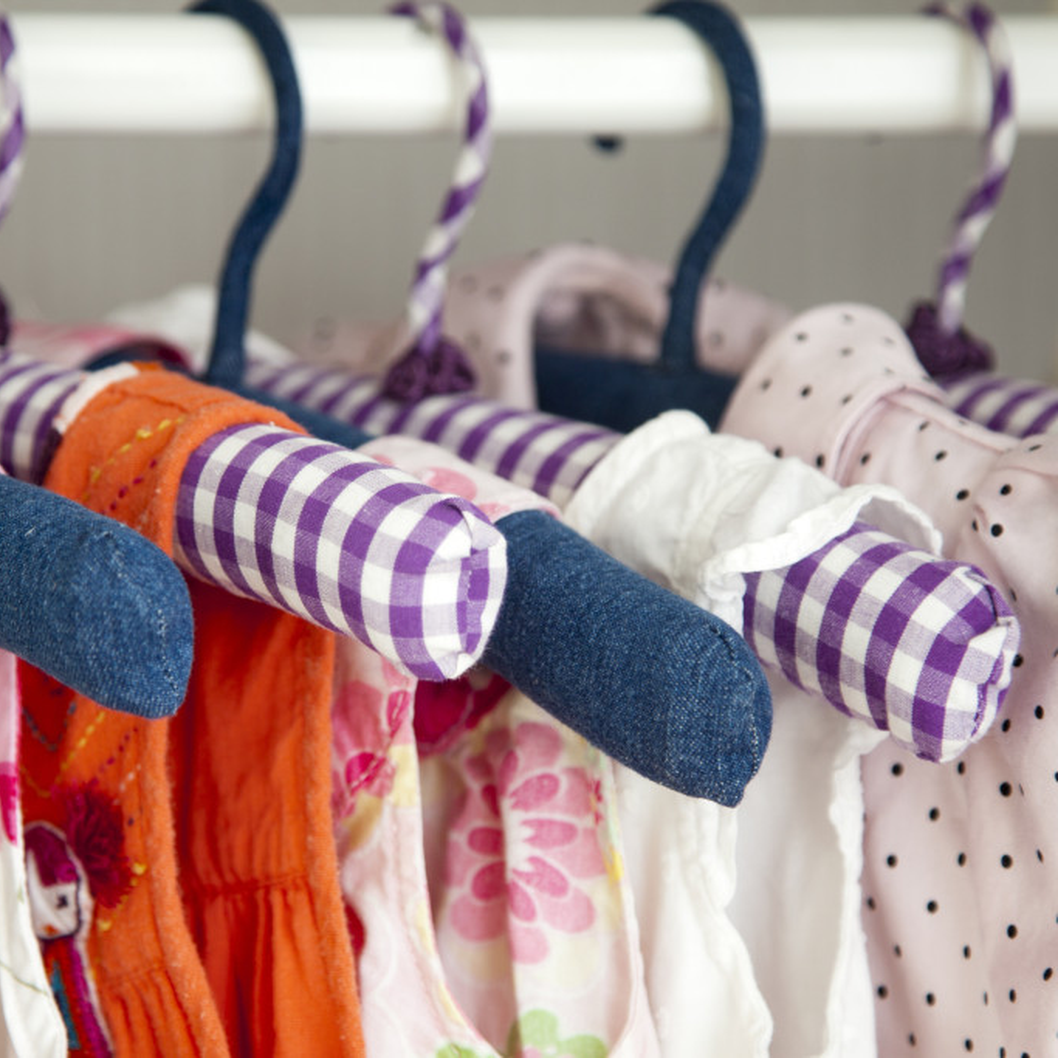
Query: Need depth of the purple and white striped hanger near (775, 604) from the camera. In mm, please. No need to be exact. Just the number.
Result: 503
